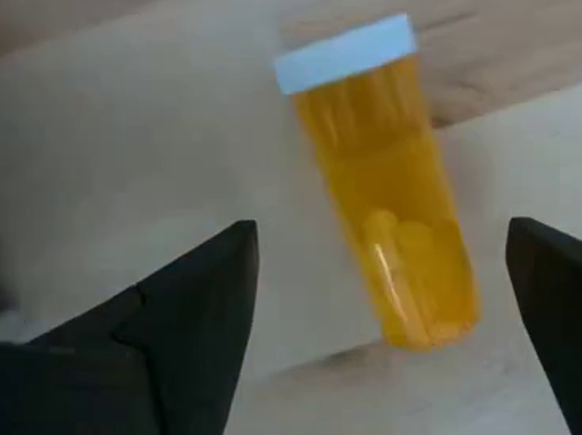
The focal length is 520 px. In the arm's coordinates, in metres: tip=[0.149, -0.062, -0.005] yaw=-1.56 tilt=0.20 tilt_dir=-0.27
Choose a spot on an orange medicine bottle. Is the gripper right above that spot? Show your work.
Orange medicine bottle: pixel (388, 180)
Where the gripper would land: (382, 243)
Offset right in the image ≈ 0.000 m
Offset up in the image ≈ 0.014 m
Image right, in the arm's axes = (cos(yaw), sin(yaw)) = (cos(-1.56), sin(-1.56)) = (0.011, -1.000)
Image up, in the arm's axes = (-sin(yaw), cos(yaw)) = (1.000, 0.011)
Move = offset right × image right + offset up × image up = 0.000 × (0.011, -1.000) + 0.014 × (1.000, 0.011) = (0.014, 0.000) m
New position = tip + move = (0.149, -0.062) + (0.014, 0.000) = (0.163, -0.062) m
Distance to move = √(0.014² + 0.000²) = 0.014 m
Lined up (within 0.02 m)? 0.014 < 0.02, so yes
